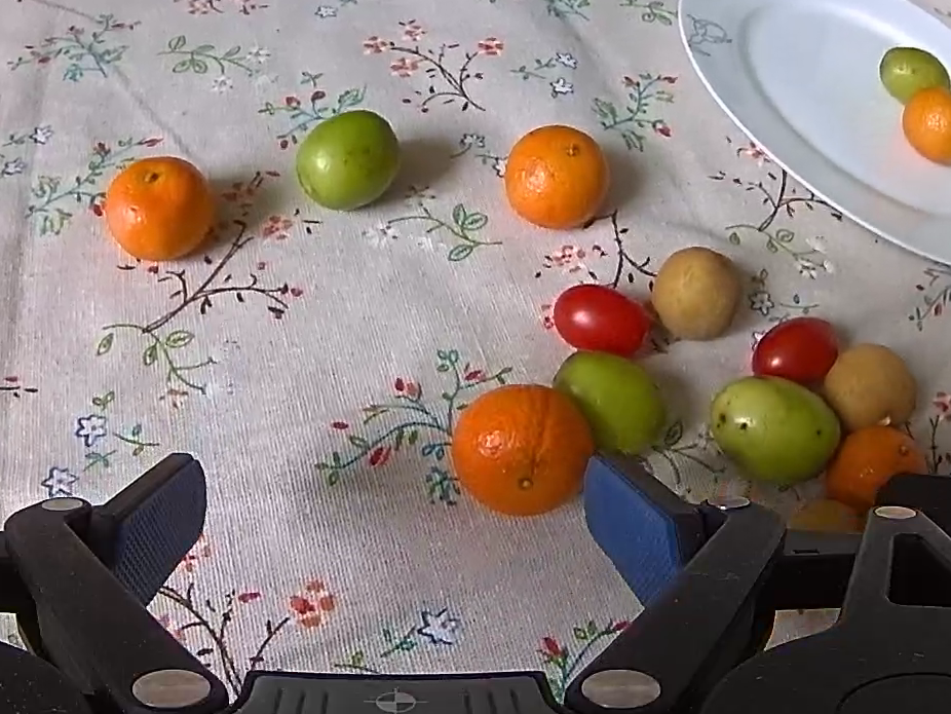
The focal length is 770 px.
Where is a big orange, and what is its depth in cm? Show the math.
Position in the image: (523, 450)
Edge pixels: (451, 451), (594, 451)
Size in the image = 594 - 451 = 143 px
Real size ~ 3.3 cm
Distance from the camera = focal length * real size / size in the image = 770 * 3.3 / 143 = 17.8 cm
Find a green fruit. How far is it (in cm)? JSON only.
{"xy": [913, 72], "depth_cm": 27.4}
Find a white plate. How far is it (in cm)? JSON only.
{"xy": [788, 54], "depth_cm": 30.2}
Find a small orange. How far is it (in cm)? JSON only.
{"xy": [939, 126], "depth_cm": 25.3}
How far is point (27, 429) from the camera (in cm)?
18.9
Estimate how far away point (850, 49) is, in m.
0.31
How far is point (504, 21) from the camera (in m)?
0.30
